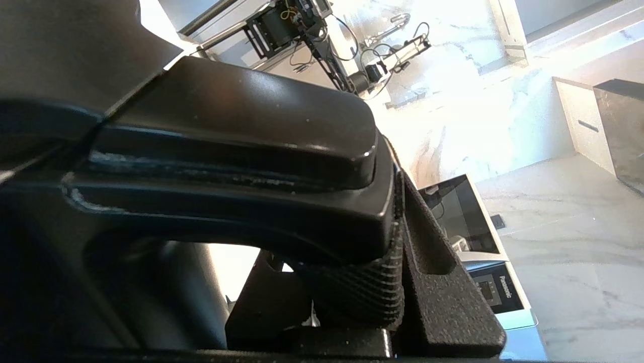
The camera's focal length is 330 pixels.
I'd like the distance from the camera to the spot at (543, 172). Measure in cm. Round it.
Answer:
approx. 127 cm
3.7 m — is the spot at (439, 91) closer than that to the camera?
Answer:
yes
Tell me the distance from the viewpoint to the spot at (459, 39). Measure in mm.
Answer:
approx. 1699 mm
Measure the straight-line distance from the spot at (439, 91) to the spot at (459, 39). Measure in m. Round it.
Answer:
approx. 0.29 m
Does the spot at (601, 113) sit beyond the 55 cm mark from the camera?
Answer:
yes
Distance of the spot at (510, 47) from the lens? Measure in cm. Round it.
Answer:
approx. 165 cm
